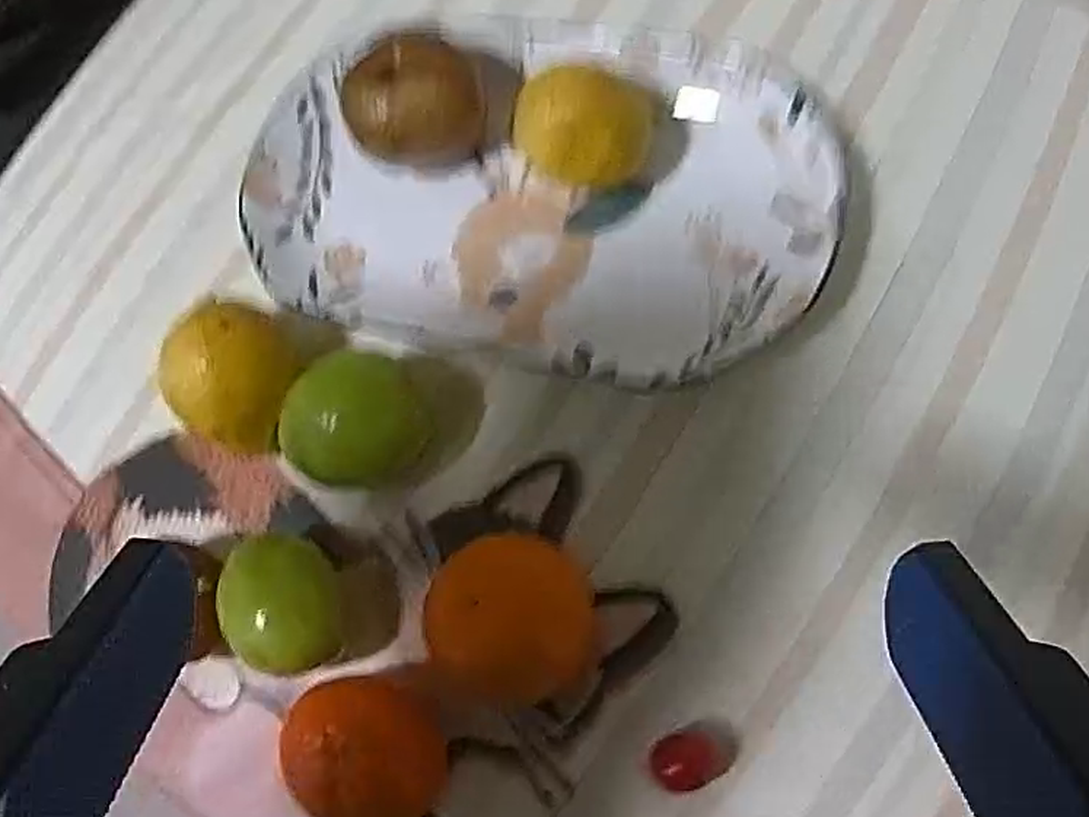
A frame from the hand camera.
The real width of the lemon seen at (x=579, y=126) is roughly 5.5 centimetres.
Looking at the large orange seen at (x=506, y=614) and the lemon seen at (x=579, y=126), what sits nearer the lens is the large orange.
The large orange seen at (x=506, y=614) is roughly 5.9 centimetres across.
The camera is separated from the green apple seen at (x=279, y=587) by 32.0 centimetres.
